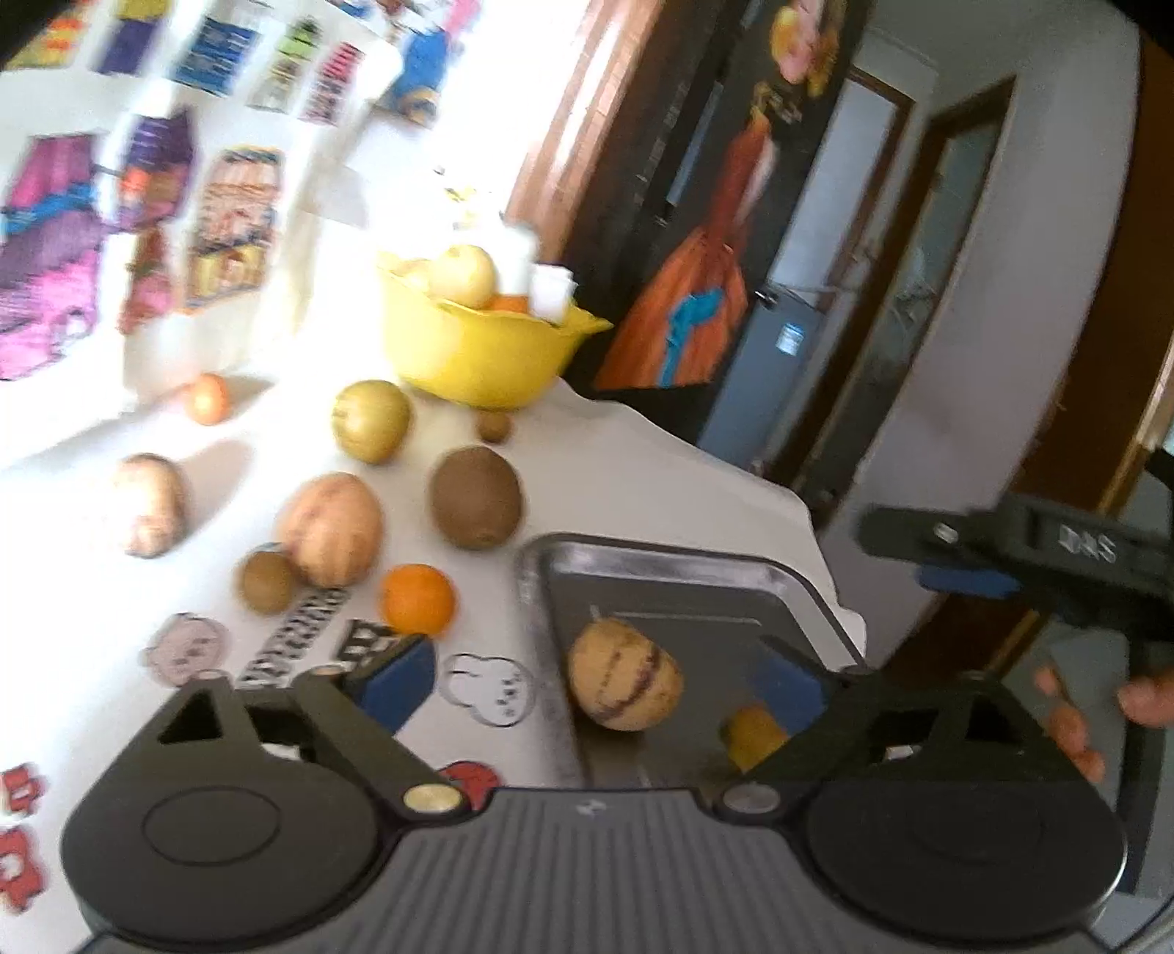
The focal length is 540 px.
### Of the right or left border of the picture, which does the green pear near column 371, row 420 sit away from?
Right.

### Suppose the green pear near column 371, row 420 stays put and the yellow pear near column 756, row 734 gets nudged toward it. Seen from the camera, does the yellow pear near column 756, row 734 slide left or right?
Left.

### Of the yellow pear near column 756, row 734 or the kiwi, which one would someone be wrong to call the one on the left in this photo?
The yellow pear.

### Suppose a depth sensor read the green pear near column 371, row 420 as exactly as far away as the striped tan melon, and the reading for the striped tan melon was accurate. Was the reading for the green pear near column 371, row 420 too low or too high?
Too low.

